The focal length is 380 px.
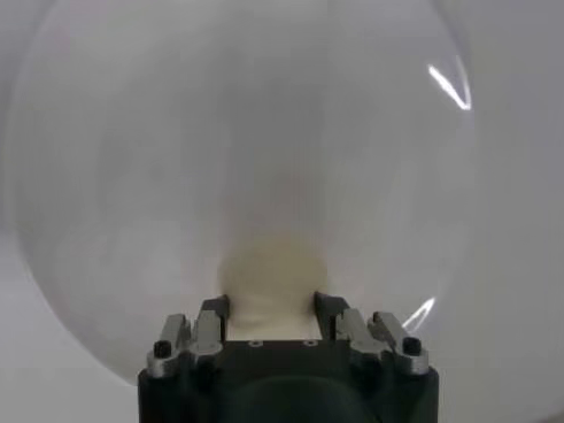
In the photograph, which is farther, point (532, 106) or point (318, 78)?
point (532, 106)

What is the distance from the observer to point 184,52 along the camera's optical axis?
0.766ft

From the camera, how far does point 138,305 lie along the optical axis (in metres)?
0.244

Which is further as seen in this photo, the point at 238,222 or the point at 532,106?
the point at 532,106

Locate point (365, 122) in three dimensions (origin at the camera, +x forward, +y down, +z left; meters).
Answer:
(0.279, -0.064, -0.060)

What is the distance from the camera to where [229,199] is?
0.255m

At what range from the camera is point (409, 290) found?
0.309 m

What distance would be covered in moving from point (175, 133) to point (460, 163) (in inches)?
8.26

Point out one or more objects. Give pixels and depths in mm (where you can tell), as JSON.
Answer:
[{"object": "plate", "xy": [116, 172], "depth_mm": 229}, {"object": "baozi", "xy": [271, 270]}]

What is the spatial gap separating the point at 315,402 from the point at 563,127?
0.351m

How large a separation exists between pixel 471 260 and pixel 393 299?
8.0 centimetres

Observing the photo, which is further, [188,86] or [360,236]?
[360,236]

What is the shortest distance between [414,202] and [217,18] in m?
0.191

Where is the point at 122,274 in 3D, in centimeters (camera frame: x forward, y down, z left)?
(23.7, 4.0, 10.3)

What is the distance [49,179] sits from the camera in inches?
8.34

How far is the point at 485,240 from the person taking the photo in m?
0.331

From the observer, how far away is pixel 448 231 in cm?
30.5

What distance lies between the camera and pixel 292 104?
0.261m
